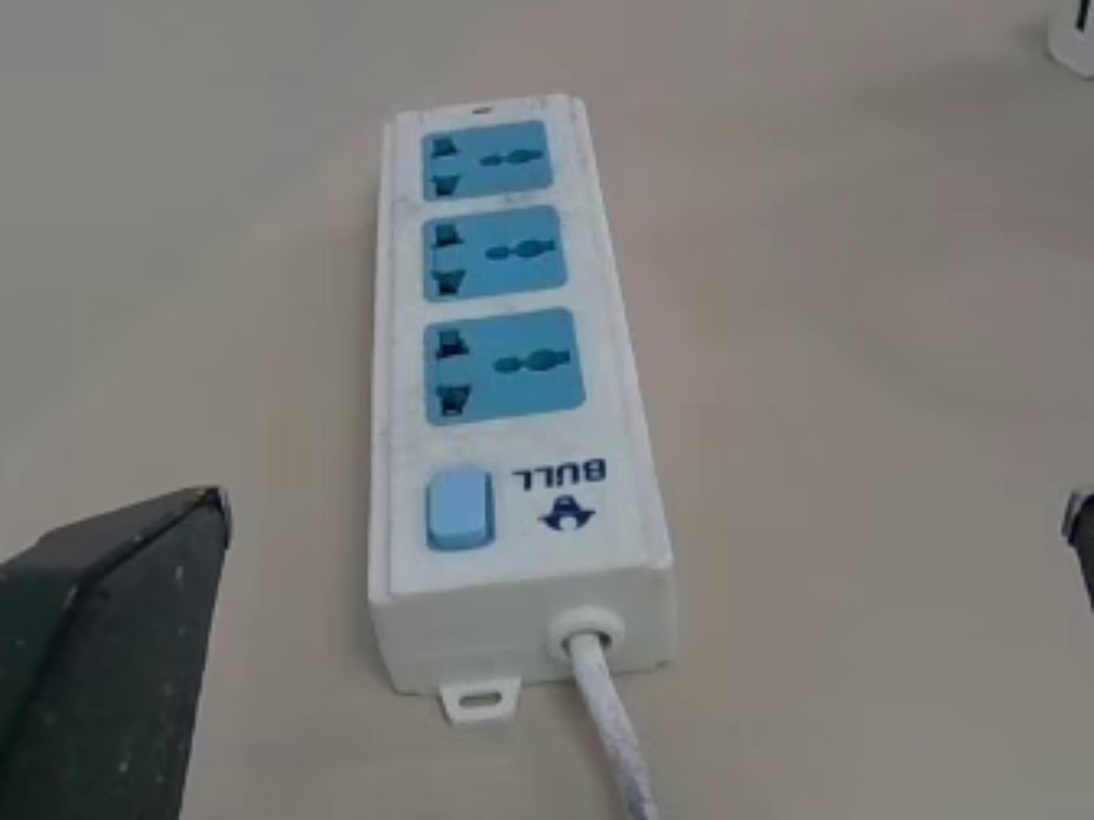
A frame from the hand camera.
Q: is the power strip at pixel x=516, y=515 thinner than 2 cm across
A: nope
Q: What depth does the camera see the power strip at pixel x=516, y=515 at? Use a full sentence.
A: Along the camera's viewing axis, the power strip at pixel x=516, y=515 is 24.7 cm out.
